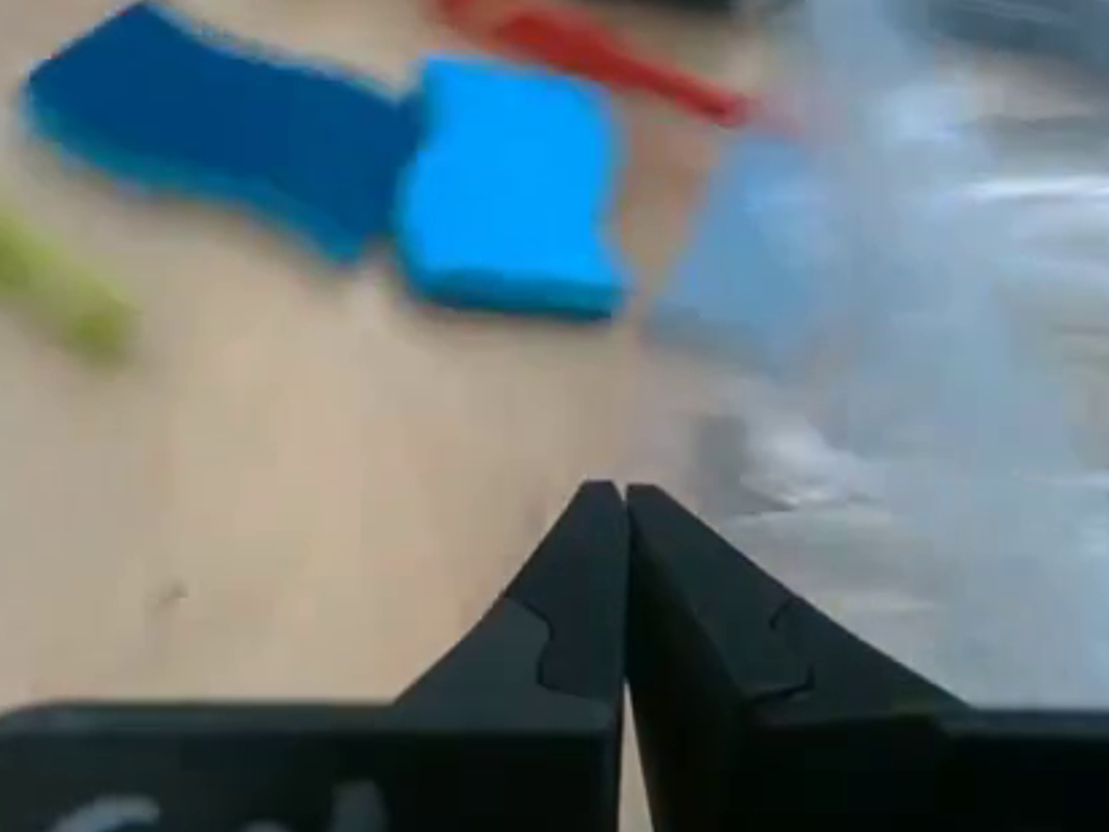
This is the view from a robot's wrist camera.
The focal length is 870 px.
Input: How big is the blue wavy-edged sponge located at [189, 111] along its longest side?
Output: about 115mm
